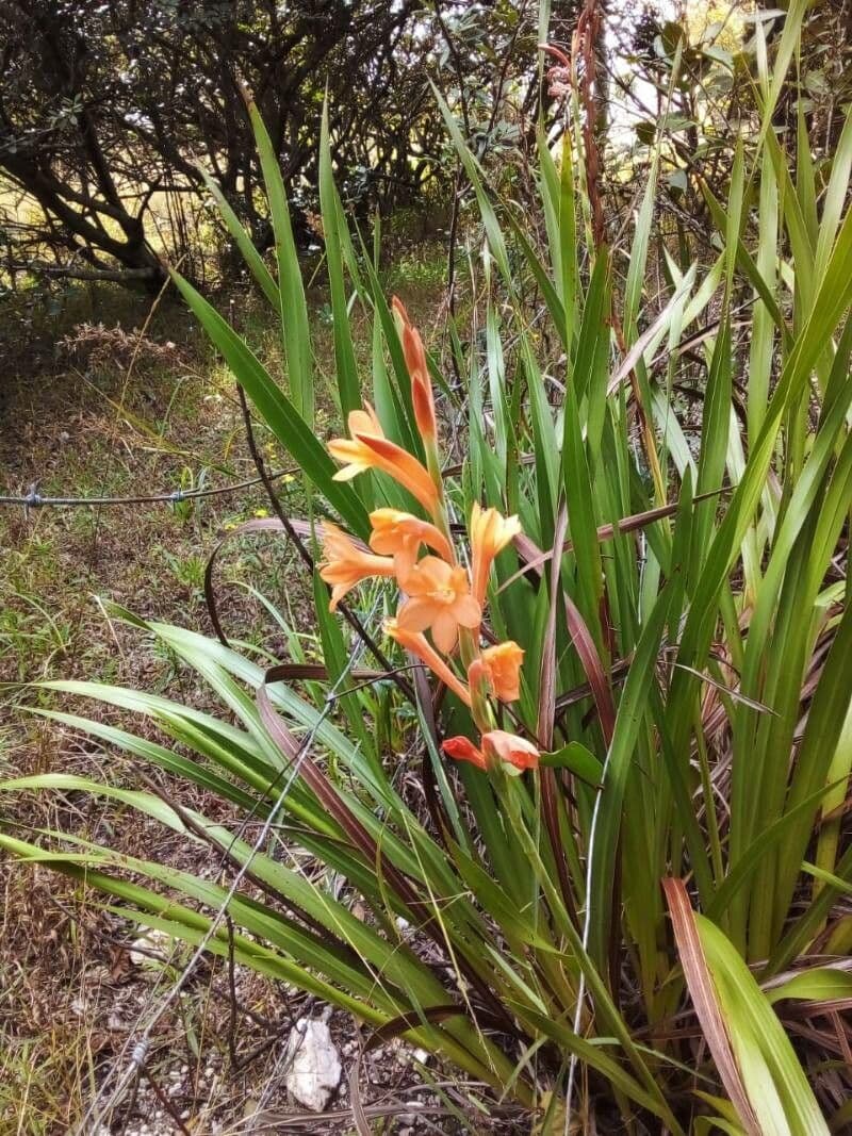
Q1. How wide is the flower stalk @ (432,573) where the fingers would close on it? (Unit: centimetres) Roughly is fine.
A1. 10 cm.

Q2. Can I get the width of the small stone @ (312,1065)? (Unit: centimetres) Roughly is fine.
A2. 5 cm.

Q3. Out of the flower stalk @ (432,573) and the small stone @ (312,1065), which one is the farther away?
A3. The small stone.

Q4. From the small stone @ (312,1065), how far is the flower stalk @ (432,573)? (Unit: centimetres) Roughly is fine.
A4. 65 cm.

